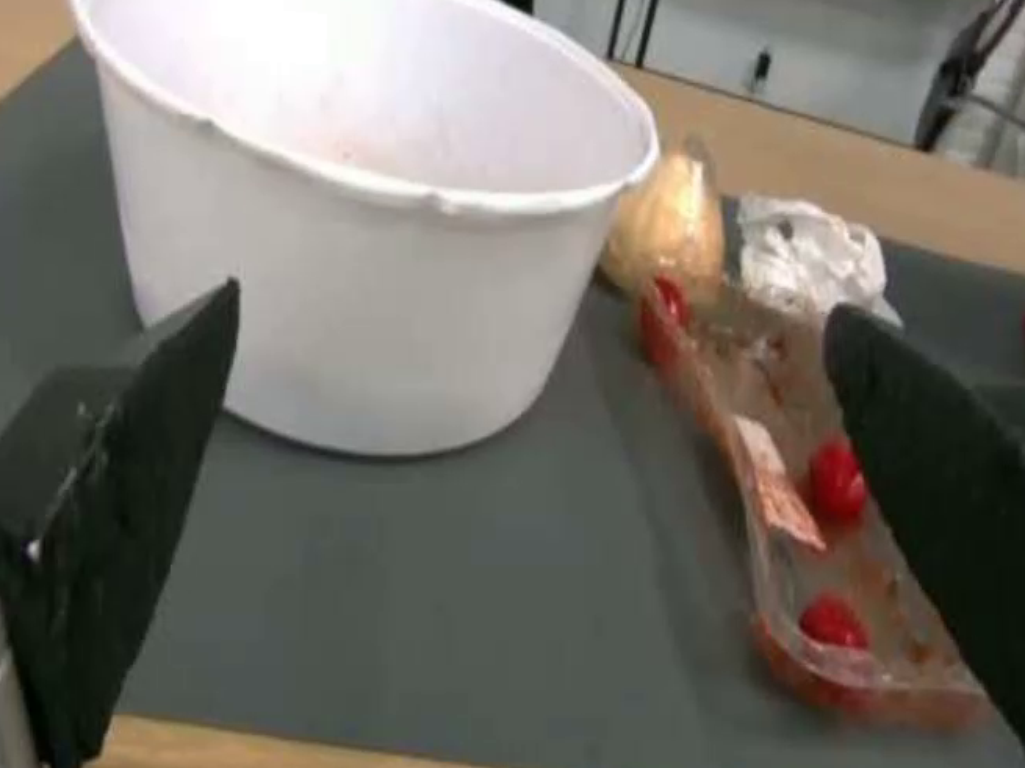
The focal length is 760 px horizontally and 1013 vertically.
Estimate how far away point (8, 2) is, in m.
0.511
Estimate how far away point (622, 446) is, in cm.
31.9
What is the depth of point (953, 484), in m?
0.093
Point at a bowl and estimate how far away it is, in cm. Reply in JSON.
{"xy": [377, 233], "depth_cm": 22.2}
